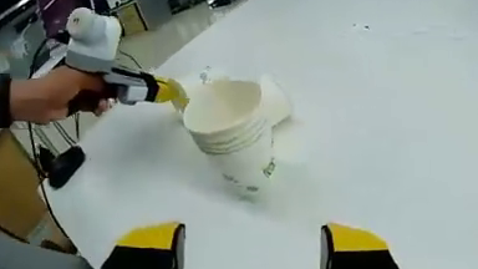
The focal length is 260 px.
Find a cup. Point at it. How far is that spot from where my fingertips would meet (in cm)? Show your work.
Where the fingertips would meet: pixel (271, 206), depth ≈ 12.8 cm
Cup: pixel (228, 125), depth ≈ 20.3 cm
Forward = object depth - fingertip depth = 20.3 - 12.8 = 7.5 cm
Right of the fingertips ≈ -2.8 cm
Down from the fingertips ≈ -3.5 cm
Distance = √(forward² + right² + down²) = √(7.5² + (-2.8)² + (-3.5)²) = 8.7 cm
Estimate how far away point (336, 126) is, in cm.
31.6
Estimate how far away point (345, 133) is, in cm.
30.2
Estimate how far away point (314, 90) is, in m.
0.393
